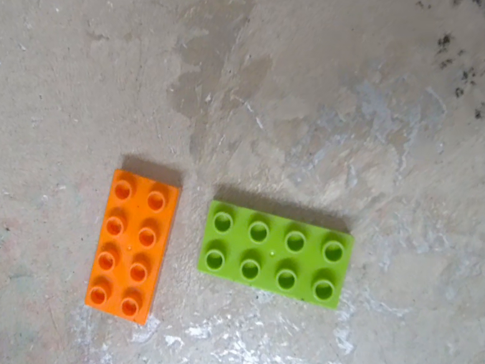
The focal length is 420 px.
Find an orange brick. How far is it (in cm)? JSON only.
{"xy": [139, 215], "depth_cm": 19.6}
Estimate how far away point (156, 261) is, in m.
0.196
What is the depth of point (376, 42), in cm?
18.0
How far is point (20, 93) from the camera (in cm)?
21.1
